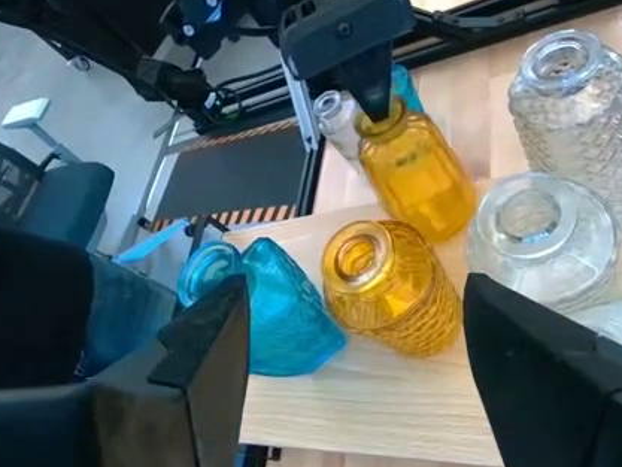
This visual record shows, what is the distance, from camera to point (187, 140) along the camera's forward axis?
2.514 m

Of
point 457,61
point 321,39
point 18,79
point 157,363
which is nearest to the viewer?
point 157,363

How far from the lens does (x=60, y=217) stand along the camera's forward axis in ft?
5.472

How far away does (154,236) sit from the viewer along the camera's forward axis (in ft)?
7.296

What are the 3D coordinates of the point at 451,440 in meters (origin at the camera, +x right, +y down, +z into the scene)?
(0.085, 0.126, 0.297)

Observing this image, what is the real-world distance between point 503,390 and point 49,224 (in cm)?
185.0

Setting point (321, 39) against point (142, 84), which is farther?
point (142, 84)

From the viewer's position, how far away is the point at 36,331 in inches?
23.57

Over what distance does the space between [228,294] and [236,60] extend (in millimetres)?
2613

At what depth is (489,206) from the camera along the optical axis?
248 millimetres

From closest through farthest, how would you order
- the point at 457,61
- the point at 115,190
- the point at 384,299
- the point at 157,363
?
1. the point at 157,363
2. the point at 384,299
3. the point at 457,61
4. the point at 115,190

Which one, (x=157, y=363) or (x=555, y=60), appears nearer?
(x=157, y=363)

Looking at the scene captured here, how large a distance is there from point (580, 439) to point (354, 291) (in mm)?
204

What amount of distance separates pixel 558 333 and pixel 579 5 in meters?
0.623

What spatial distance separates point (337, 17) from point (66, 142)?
350.5 cm

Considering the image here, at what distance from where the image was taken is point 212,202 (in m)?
2.144

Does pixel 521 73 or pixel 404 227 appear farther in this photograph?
pixel 404 227

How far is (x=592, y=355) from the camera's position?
68mm

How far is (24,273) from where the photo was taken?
599mm

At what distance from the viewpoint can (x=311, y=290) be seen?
334 mm

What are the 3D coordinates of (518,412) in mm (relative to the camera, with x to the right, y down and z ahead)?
(35, 30, 83)

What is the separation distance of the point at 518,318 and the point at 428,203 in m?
0.244

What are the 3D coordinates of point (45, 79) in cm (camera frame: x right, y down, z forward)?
(-226.1, -130.8, 408.5)
